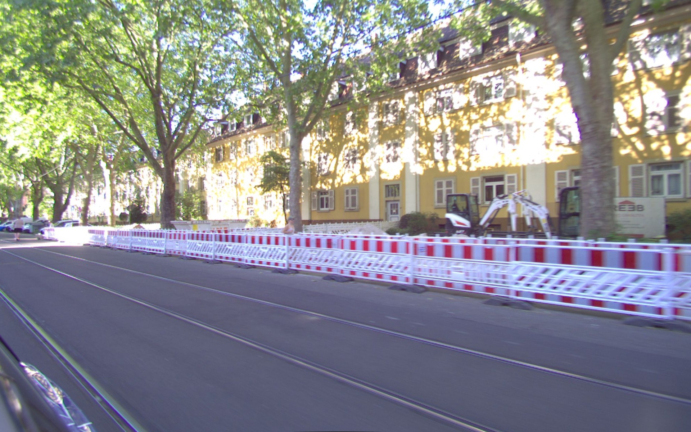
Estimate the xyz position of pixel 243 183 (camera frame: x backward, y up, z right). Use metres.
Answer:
(-37.82, 3.26, -10.23)

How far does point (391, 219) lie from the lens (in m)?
25.6

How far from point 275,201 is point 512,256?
29240 mm

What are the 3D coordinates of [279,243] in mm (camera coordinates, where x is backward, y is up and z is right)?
(-10592, -809, -1795)

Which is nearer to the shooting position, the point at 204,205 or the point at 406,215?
the point at 406,215

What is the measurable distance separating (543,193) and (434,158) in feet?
22.2

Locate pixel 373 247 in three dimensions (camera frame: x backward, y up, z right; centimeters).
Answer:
(-836, -75, 78)

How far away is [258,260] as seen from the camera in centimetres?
1339

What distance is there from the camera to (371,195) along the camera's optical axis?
2643 centimetres

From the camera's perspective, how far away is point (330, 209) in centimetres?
2943

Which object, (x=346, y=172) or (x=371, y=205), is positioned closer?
(x=371, y=205)

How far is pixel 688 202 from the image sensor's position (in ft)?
50.8

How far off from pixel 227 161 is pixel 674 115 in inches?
1434

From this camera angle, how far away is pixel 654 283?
6.22m

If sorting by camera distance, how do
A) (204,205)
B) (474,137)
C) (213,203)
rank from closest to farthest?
1. (474,137)
2. (213,203)
3. (204,205)

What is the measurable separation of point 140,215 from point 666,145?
184 feet

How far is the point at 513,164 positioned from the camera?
66.1 feet

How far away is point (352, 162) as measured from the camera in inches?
1101

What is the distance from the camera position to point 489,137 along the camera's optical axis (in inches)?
845

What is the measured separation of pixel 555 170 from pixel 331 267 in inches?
602

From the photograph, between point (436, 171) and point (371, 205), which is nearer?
point (436, 171)

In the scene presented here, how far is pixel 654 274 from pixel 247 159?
115ft

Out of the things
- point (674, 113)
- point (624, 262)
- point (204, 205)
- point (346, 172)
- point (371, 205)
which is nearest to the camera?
point (624, 262)
